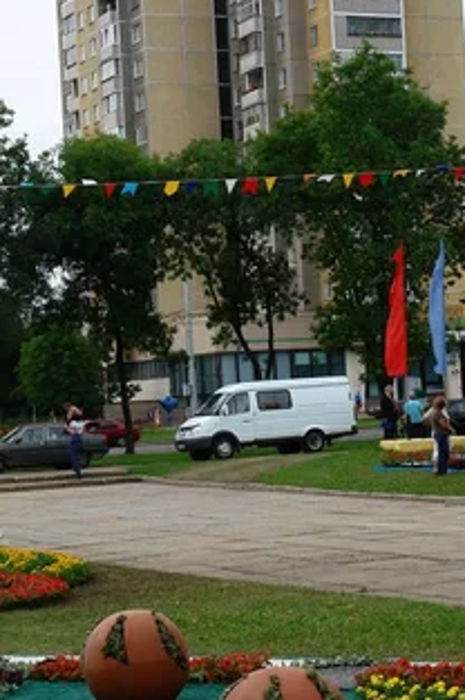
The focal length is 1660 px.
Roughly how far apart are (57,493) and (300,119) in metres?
26.6

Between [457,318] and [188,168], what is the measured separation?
1213 centimetres

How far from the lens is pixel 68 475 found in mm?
40920

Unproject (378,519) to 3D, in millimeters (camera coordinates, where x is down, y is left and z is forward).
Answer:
(2476, -2134, 24081)

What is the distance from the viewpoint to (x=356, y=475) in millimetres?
32424

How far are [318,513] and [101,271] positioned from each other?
28.0 meters

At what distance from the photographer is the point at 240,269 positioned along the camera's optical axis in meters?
60.3

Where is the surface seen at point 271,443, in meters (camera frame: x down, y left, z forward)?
(2.55, -1.06, 44.96)

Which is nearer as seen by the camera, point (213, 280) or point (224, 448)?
point (224, 448)

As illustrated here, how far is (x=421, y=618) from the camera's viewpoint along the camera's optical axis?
42.2ft

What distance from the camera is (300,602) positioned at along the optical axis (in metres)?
14.4

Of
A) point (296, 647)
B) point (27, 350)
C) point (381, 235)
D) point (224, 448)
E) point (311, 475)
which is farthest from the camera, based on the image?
point (27, 350)

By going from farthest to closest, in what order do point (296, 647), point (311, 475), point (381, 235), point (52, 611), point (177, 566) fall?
point (381, 235) → point (311, 475) → point (177, 566) → point (52, 611) → point (296, 647)

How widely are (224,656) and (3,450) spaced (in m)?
33.7

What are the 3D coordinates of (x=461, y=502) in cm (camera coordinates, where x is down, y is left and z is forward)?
(241, -363, 2617)

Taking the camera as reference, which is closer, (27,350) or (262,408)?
(262,408)

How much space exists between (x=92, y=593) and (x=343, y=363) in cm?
6276

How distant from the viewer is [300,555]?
19214 mm

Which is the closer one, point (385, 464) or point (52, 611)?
point (52, 611)

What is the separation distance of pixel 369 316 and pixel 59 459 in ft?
44.4

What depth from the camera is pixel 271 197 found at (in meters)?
55.9

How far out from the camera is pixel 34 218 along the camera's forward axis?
1996 inches

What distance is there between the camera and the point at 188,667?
1002 cm
